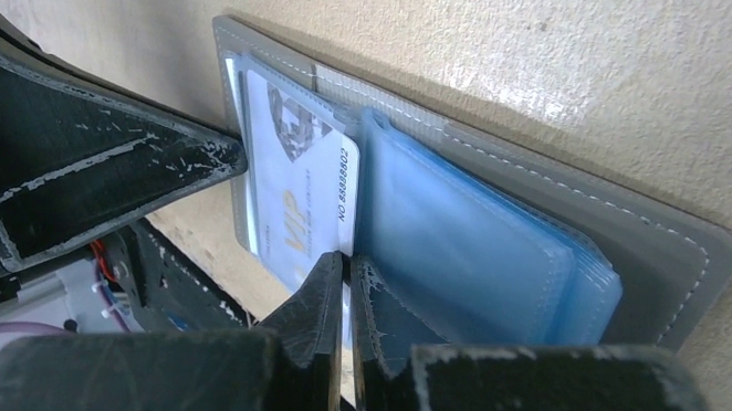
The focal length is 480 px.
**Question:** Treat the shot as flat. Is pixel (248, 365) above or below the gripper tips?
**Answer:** In the shot, pixel (248, 365) is below the gripper tips.

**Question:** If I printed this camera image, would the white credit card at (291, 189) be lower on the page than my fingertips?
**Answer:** No.

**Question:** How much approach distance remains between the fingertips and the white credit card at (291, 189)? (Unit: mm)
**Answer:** Approximately 27 mm.

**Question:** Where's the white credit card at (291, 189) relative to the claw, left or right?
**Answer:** That's left.

